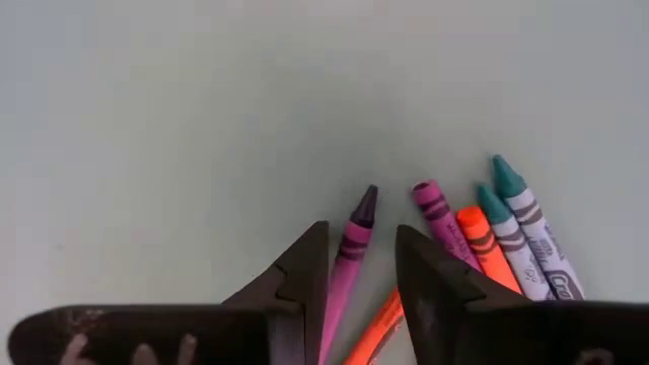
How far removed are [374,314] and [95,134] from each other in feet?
0.350

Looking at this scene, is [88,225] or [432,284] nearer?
[432,284]

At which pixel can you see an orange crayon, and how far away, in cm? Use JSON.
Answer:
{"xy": [377, 326], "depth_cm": 11.2}

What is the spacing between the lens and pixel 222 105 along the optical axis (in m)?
0.097

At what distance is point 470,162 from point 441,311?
0.053m

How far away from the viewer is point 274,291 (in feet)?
0.206

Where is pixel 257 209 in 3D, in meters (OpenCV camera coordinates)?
(-0.023, 0.008, 0.105)

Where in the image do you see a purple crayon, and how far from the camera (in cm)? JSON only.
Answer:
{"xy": [350, 265], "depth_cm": 10.7}

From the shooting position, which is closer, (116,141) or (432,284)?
(432,284)

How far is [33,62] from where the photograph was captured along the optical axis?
0.092 metres

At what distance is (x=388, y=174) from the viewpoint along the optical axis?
10.5 cm

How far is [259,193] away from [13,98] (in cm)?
7.4

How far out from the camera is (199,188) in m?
0.102

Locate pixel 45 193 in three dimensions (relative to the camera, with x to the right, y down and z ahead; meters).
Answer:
(-0.087, 0.003, 0.099)

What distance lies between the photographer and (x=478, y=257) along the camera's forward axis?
107 millimetres

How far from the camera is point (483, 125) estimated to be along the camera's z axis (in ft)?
0.341

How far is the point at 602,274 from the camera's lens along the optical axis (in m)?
0.118

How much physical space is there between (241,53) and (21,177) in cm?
7.6
